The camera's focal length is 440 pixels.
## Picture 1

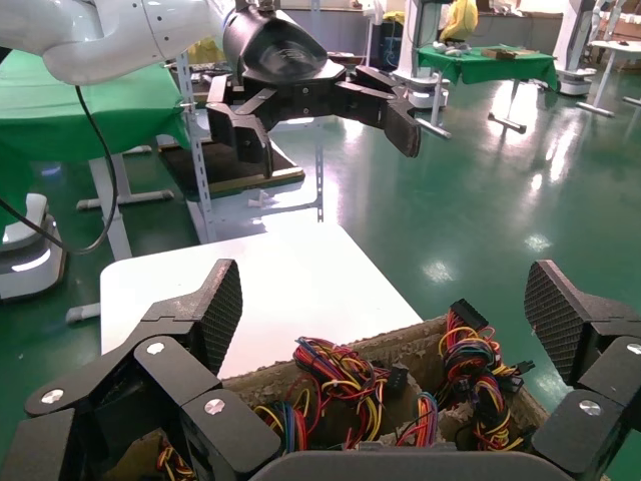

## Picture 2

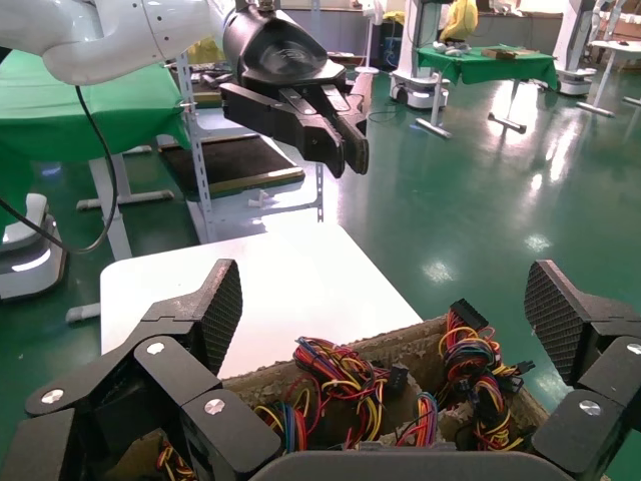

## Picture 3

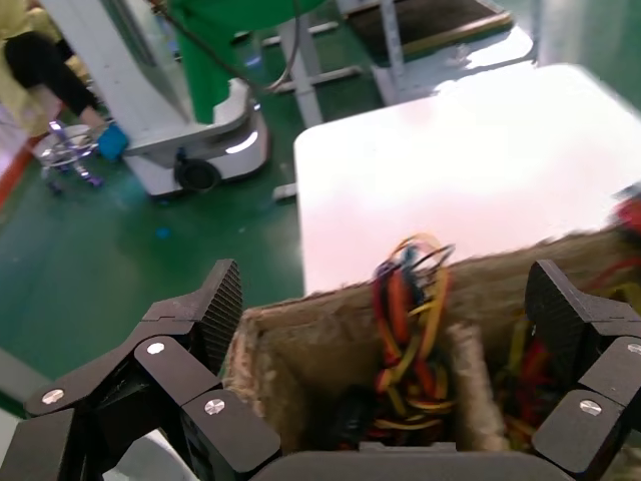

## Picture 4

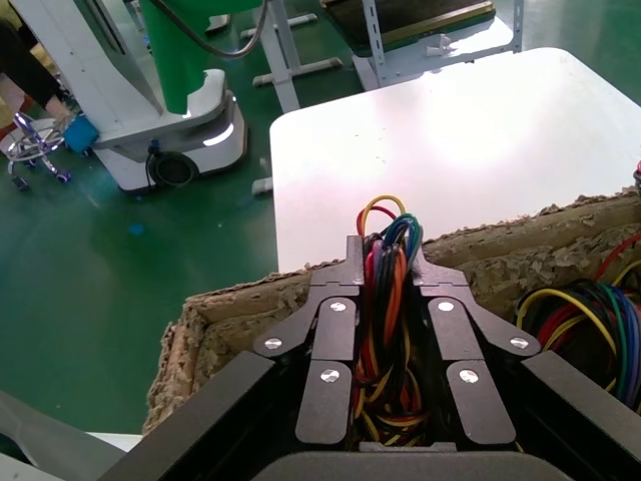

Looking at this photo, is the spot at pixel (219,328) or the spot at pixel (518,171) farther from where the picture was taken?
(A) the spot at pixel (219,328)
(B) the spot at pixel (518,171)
B
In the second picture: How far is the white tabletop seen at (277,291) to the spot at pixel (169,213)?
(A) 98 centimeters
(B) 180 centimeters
B
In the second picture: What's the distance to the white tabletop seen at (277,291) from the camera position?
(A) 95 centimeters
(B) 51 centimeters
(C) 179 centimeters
A
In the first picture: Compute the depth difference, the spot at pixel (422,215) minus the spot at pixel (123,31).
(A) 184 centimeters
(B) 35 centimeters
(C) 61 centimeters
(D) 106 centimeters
A
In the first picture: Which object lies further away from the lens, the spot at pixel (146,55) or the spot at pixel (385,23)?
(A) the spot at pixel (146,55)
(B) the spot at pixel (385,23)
B
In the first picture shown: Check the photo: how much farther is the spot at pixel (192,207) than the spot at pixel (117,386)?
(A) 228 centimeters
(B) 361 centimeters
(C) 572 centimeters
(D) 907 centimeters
A
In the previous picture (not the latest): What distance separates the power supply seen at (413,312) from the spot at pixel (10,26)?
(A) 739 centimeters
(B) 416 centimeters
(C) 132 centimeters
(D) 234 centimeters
D
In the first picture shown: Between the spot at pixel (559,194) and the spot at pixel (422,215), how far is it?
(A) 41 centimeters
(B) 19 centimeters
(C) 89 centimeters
C
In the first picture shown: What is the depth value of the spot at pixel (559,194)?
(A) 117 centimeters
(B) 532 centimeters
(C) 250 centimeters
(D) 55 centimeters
C
